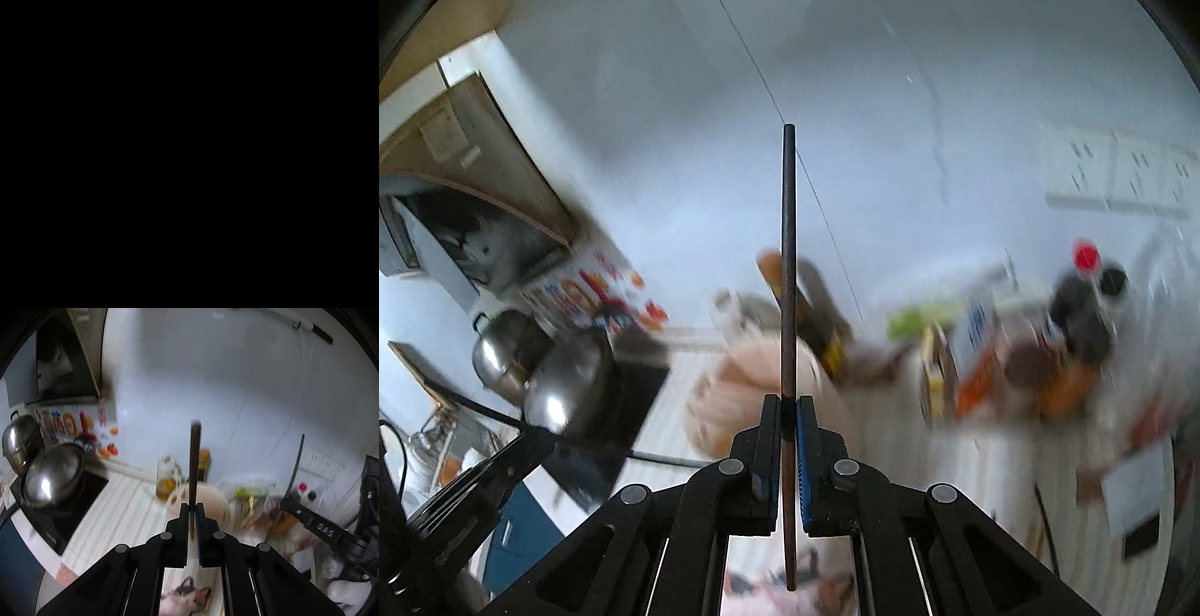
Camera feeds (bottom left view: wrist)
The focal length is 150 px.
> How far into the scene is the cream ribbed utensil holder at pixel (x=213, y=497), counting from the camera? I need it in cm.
about 34.3cm
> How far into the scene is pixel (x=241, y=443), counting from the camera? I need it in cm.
about 40.5cm
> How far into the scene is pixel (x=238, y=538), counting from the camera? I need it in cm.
about 45.8cm
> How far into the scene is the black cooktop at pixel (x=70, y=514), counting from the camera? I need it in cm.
about 39.4cm
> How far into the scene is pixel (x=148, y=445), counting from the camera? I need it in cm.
about 48.5cm
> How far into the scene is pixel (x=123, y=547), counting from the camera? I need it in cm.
about 6.5cm
